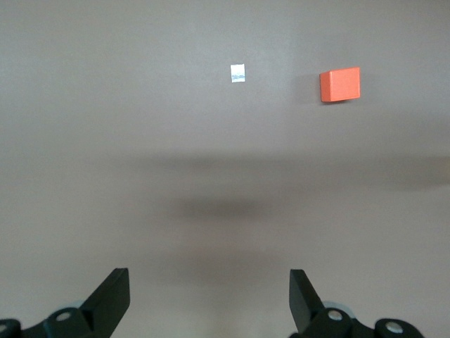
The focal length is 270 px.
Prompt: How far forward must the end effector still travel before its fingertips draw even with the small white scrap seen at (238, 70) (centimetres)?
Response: Around 34 centimetres forward.

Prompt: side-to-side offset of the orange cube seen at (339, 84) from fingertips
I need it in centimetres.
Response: 20 centimetres right, more or less.

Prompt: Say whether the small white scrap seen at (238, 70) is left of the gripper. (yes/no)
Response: No

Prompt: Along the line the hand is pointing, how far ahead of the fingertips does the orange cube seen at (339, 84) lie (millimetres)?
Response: Still 300 millimetres.

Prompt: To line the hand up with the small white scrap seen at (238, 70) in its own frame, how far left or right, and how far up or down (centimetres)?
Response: Go 3 centimetres right and 22 centimetres up.

